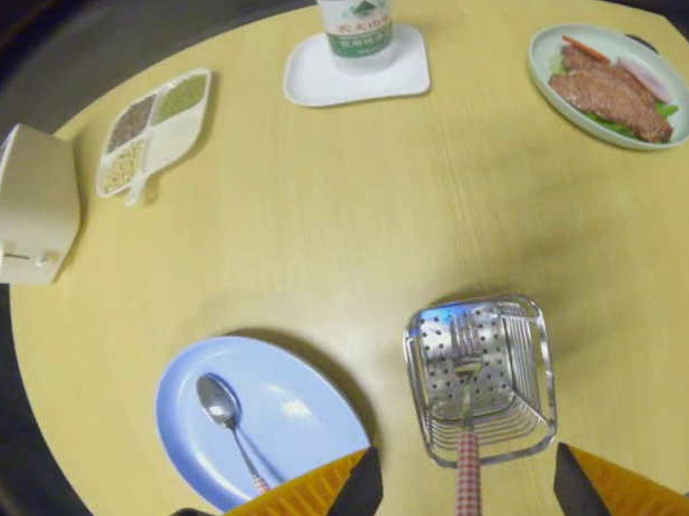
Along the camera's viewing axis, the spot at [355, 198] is 31.7 cm out.
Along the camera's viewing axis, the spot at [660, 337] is 23.1 cm out.
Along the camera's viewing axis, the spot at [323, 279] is 30.8 cm out.
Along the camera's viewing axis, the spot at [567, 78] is 28.4 cm out.
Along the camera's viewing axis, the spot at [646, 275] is 24.6 cm out.
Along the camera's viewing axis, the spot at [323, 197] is 32.3 cm out.
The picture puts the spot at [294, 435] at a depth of 28.0 cm.
